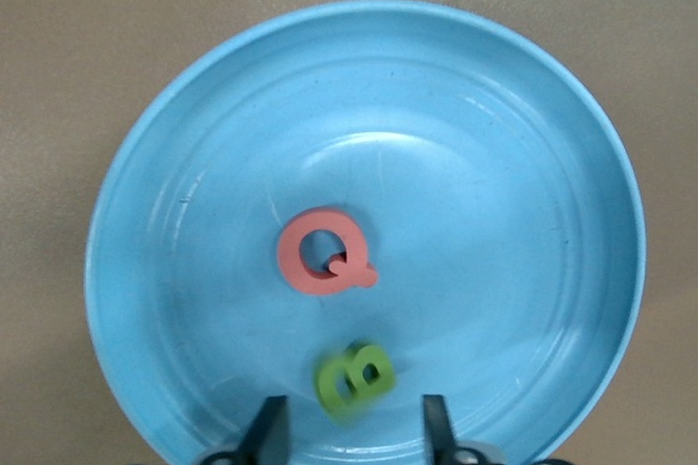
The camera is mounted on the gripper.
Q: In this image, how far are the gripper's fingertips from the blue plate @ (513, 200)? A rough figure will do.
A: Measured at the fingertips, my distance to the blue plate @ (513, 200) is 10 cm.
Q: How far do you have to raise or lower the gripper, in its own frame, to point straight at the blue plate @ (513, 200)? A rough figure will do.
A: The gripper's vertical error to the blue plate @ (513, 200), expressed in its own frame, is 8 cm up.
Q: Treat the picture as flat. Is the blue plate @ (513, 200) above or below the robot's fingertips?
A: The blue plate @ (513, 200) appears above the robot's fingertips in the picture.
